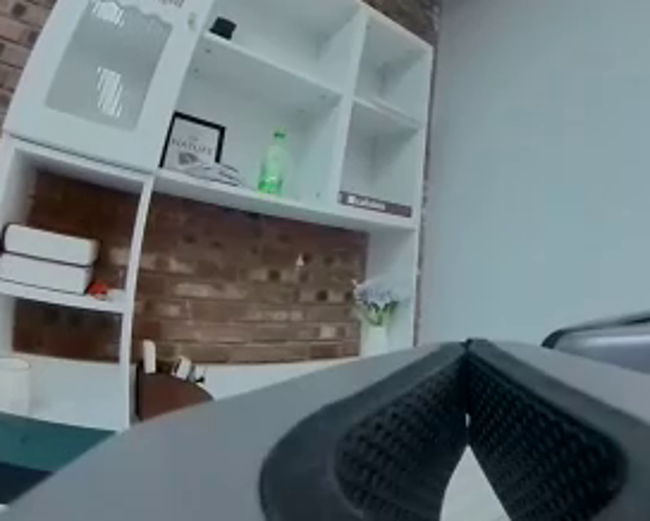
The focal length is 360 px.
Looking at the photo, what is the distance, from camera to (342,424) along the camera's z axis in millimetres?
74

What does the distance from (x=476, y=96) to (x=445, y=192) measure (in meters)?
0.422

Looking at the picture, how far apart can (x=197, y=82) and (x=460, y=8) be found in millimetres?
1282

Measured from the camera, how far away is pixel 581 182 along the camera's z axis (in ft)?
2.840

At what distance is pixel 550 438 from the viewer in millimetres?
66

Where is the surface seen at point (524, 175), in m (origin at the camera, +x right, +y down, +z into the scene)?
(0.651, -0.268, 1.045)

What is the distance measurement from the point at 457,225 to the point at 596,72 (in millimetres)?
755

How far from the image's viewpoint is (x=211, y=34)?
0.741 m

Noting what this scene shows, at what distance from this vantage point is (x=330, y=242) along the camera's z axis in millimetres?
1271

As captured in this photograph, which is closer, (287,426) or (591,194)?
(287,426)

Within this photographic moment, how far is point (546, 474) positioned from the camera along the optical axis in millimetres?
69

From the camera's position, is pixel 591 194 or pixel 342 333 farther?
pixel 342 333

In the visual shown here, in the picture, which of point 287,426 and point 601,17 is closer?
point 287,426

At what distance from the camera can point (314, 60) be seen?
1118 mm

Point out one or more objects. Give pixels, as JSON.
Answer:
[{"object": "teal box", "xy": [3, 455]}]

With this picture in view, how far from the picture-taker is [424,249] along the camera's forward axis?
4.774ft

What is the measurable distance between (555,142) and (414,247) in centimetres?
58.1

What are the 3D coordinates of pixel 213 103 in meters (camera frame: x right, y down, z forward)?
(-0.332, -0.417, 0.992)
